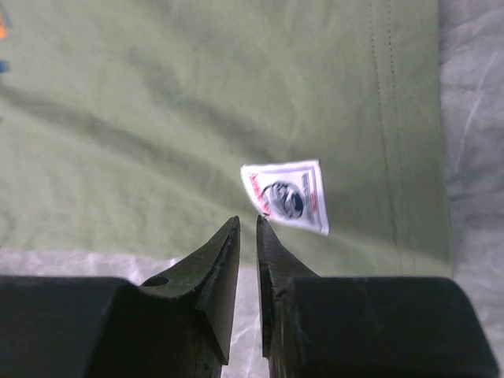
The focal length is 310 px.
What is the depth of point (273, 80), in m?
0.152
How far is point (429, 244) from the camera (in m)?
0.156
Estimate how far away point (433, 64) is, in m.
0.127
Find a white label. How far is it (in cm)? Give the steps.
Position in the image: (286, 192)
Endpoints: (252, 203), (324, 197)
Size in the image = sqrt((324 - 252)^2 + (203 - 197)^2) = 72 px
Physical size ≈ 4.3 cm
Distance = focal length * physical size / size in the image = 310 * 4.3 / 72 = 18.5 cm
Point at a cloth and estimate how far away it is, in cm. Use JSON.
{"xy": [137, 104], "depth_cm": 18.6}
